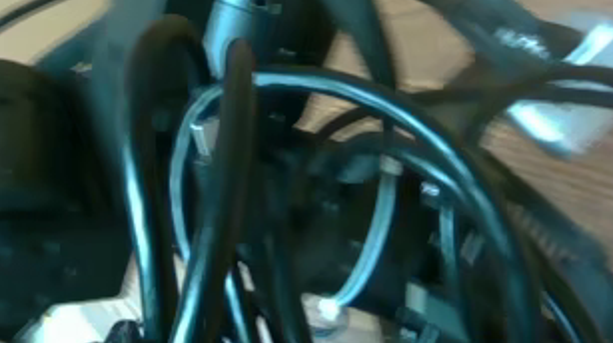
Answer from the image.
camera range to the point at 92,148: 20cm
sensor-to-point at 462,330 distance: 21cm
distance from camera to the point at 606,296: 19cm
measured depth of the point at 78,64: 21cm
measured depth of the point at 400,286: 22cm
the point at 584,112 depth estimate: 21cm
